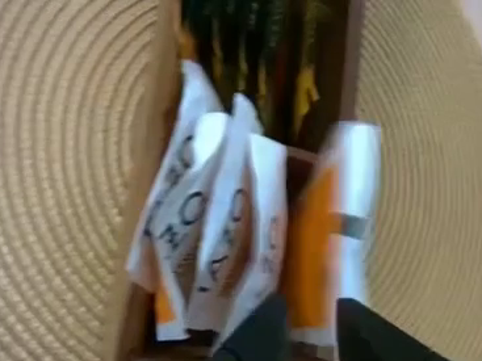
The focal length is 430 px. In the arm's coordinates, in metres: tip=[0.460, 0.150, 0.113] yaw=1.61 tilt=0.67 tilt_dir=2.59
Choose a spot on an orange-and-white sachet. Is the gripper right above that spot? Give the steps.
Orange-and-white sachet: at (325, 236)
Where the gripper would land: (300, 315)
Gap right in the picture ≈ 0.005 m
Gap up in the picture ≈ 0.022 m
Picture right, in the arm's axes = (cos(yaw), sin(yaw)) = (cos(1.61), sin(1.61)) = (-0.039, 0.999)
Picture up, in the arm's axes = (-sin(yaw), cos(yaw)) = (-0.999, -0.039)
Move = gap right · picture right + gap up · picture up = 0.005 · (-0.039, 0.999) + 0.022 · (-0.999, -0.039) = (-0.022, 0.004) m
Goal = tip + move = (0.460, 0.150) + (-0.022, 0.004) = (0.438, 0.154) m
Distance to move = √((-0.022)² + 0.004²) = 0.022 m
Lined up (within 0.02 m)? 0.022 ≥ 0.02, so no
